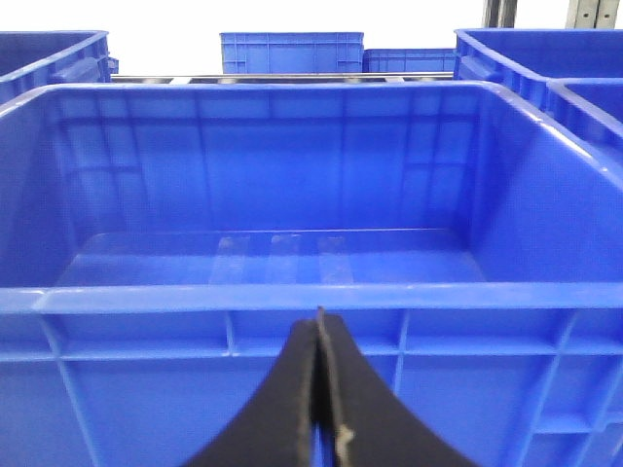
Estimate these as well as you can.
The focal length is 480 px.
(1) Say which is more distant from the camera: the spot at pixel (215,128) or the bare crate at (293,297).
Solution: The spot at pixel (215,128).
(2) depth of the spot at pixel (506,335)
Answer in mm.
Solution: 179 millimetres.
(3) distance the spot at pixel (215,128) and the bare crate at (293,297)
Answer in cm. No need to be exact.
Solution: 31 centimetres.
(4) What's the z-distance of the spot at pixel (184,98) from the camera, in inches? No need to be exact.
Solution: 17 inches.
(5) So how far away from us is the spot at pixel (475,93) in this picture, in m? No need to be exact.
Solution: 0.43 metres.
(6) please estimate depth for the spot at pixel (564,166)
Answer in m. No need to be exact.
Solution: 0.31 metres.
